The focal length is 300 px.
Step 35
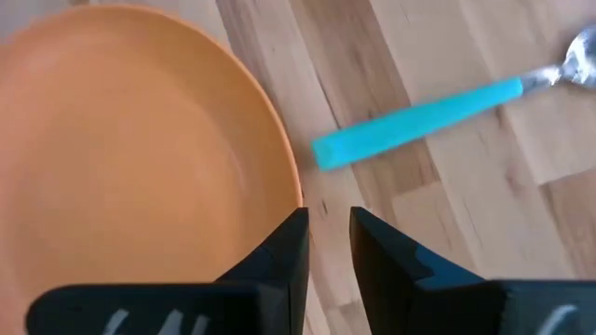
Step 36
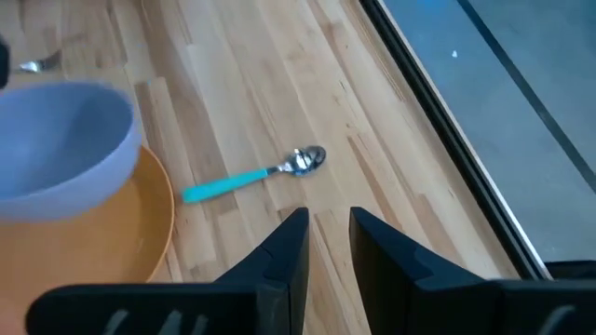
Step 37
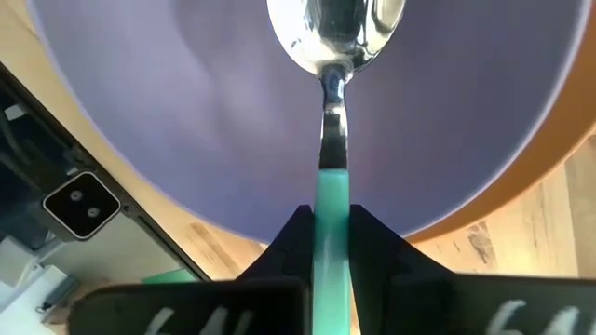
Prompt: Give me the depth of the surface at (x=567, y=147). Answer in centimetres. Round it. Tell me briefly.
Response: Roughly 12 cm from the viewpoint.

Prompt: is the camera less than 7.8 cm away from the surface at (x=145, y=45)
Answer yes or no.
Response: no

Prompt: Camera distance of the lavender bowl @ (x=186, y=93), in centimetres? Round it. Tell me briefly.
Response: Somewhere near 13 cm.

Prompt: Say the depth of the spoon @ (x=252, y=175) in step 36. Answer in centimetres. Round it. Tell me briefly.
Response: Approximately 40 cm.

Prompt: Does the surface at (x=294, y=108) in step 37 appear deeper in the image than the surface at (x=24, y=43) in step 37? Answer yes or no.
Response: no

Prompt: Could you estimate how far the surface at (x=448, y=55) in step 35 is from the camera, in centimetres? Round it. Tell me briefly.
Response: The depth is 17 cm.

